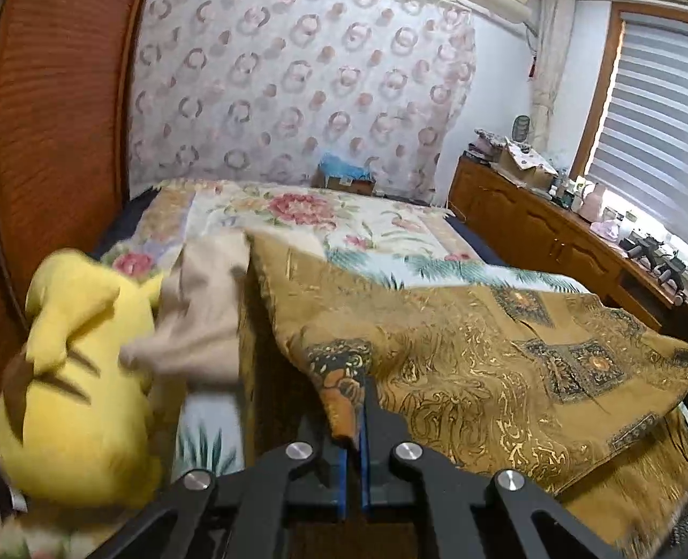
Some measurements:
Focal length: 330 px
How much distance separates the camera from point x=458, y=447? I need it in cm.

13.2

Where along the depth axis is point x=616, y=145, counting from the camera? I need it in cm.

139.8

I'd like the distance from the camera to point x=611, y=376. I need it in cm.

17.9

